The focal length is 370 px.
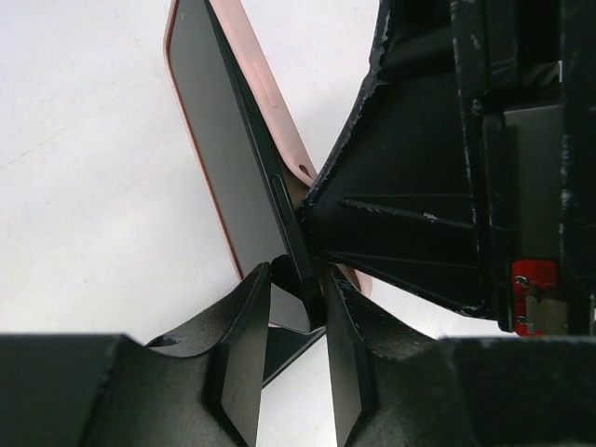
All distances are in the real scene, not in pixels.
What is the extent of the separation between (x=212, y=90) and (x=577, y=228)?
13.6cm

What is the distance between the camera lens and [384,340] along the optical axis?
0.074 metres

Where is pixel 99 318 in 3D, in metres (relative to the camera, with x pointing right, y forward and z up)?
(-0.183, 0.327, -0.080)

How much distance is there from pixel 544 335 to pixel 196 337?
0.074 m

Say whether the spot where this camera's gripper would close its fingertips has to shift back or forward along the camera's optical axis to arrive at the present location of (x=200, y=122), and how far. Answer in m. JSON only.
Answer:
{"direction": "forward", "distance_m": 0.037}

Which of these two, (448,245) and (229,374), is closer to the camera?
(229,374)

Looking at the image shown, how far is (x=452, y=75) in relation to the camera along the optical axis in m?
0.077

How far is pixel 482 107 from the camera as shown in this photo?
0.068 meters

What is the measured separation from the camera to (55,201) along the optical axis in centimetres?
34.4

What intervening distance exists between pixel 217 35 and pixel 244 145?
1.56 inches

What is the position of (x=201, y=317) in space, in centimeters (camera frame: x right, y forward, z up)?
(-2.5, 9.1, -2.2)

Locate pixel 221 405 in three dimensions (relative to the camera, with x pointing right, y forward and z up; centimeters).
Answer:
(-1.3, 6.0, -2.9)

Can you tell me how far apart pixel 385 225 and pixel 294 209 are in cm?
3.8

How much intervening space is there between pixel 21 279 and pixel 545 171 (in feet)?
1.331

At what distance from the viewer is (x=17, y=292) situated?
0.330 meters

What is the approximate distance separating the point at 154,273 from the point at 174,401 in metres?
0.311

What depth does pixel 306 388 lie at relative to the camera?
321mm

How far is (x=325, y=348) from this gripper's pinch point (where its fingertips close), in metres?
0.201

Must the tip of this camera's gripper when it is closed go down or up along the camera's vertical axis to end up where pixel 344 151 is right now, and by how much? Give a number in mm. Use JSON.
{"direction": "up", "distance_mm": 41}

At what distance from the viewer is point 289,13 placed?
38.0 centimetres

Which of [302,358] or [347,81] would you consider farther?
[347,81]

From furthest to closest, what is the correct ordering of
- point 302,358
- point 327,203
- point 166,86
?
point 166,86
point 302,358
point 327,203

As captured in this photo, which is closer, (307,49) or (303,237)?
(303,237)

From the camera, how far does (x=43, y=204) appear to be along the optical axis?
0.343 m

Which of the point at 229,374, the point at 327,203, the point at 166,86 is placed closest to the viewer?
the point at 229,374

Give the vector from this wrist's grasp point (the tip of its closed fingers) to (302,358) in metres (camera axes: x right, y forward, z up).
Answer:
(0.003, 0.176, -0.098)

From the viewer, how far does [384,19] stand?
8.2cm
